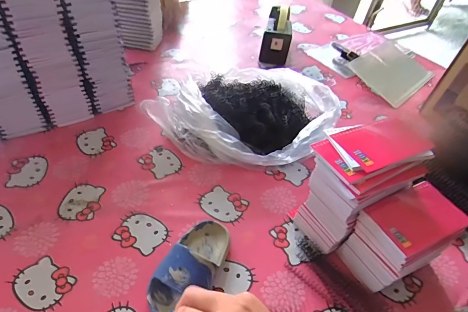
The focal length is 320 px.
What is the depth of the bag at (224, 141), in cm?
69.1
